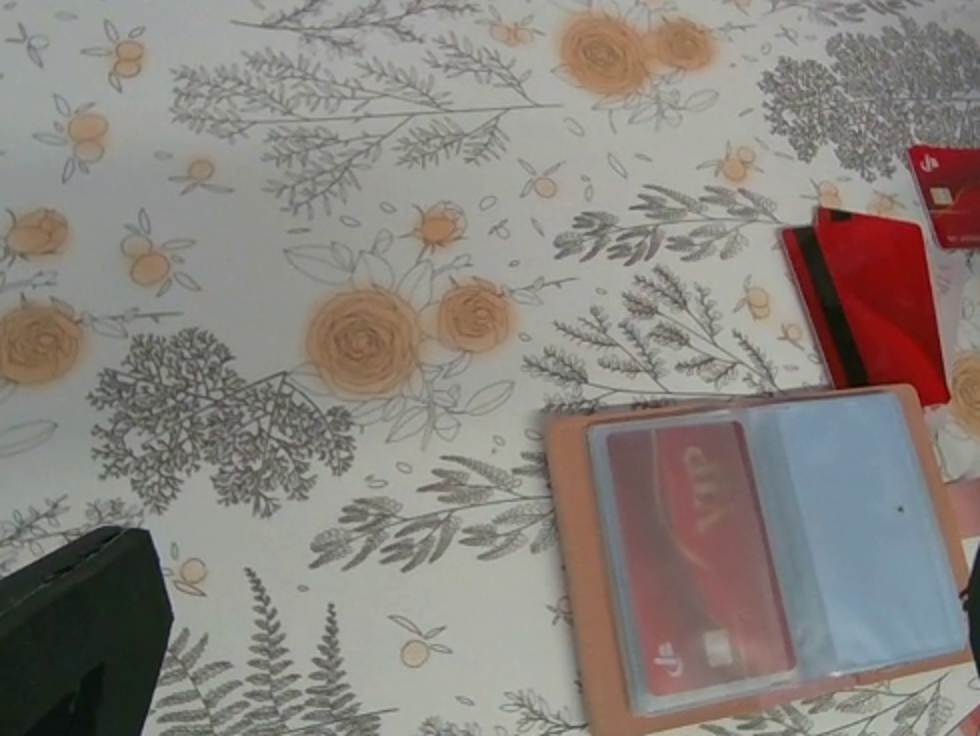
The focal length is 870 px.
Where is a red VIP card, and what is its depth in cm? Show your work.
Position in the image: (707, 605)
Edges: (662, 429), (721, 684)
Apparent size = sqrt((721 - 662)**2 + (684 - 429)**2) = 262 px
True size ~ 8.5 cm
Distance from the camera = focal length * true size / apparent size = 870 * 8.5 / 262 = 28.2 cm
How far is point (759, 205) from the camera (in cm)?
38.0
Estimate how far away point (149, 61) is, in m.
0.331
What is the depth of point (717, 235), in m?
0.367
